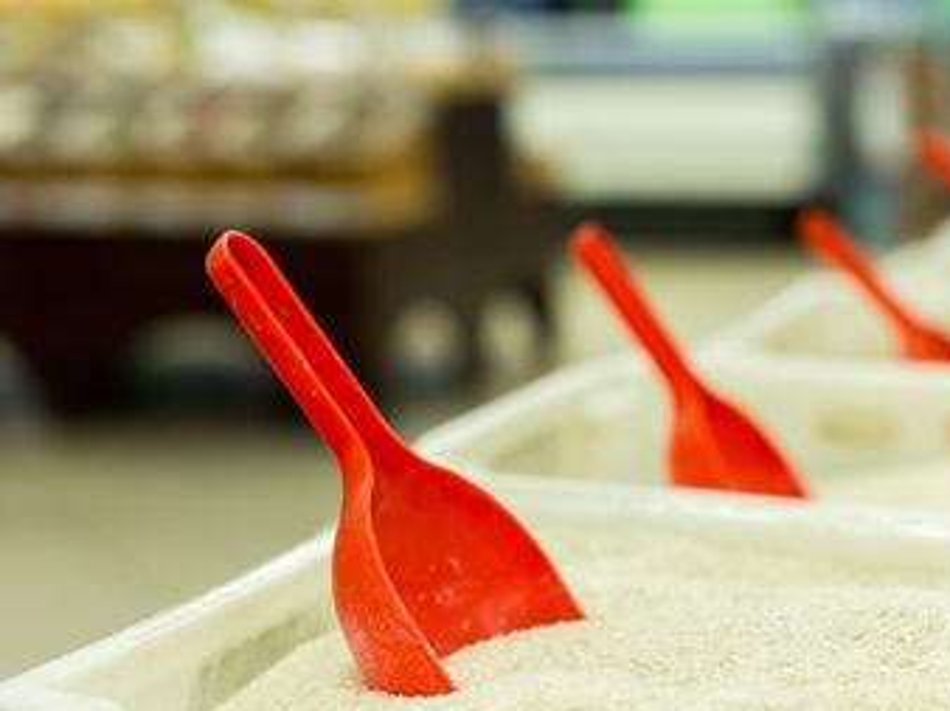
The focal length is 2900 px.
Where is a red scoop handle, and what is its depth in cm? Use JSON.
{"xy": [296, 344], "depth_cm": 112.6}
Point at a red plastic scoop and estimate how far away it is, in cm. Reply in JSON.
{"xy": [392, 510], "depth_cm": 119.0}
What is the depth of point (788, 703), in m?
1.034
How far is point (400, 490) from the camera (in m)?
1.195
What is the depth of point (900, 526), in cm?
125.1
